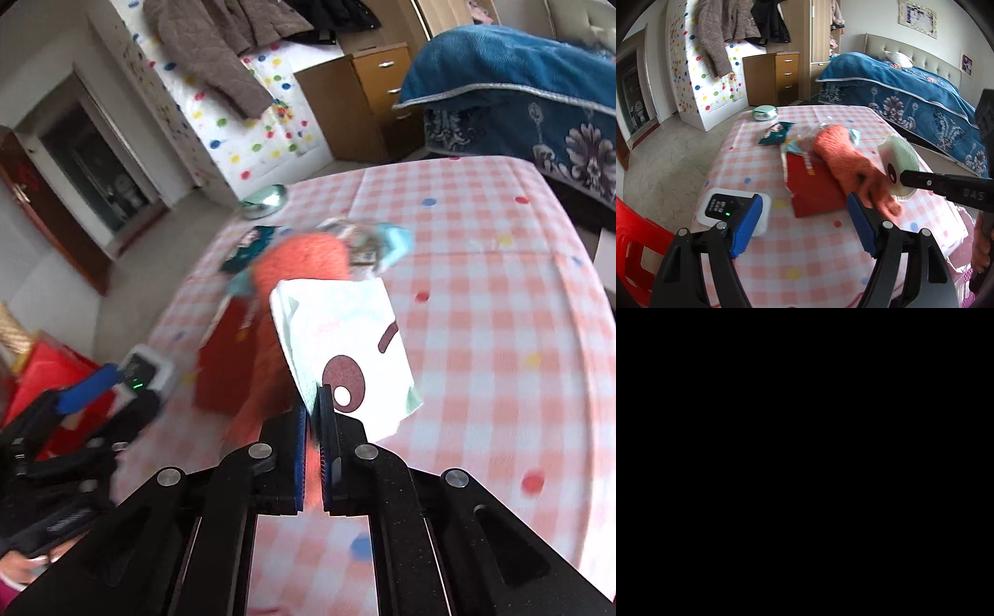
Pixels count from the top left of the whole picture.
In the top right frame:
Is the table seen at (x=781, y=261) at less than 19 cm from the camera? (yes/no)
yes
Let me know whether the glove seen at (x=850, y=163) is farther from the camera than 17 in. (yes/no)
no
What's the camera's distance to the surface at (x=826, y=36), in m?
1.353 m
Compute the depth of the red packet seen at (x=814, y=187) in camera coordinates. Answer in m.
0.189 m
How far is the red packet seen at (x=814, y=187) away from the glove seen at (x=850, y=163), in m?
0.057 m
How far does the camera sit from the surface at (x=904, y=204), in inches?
6.8 in
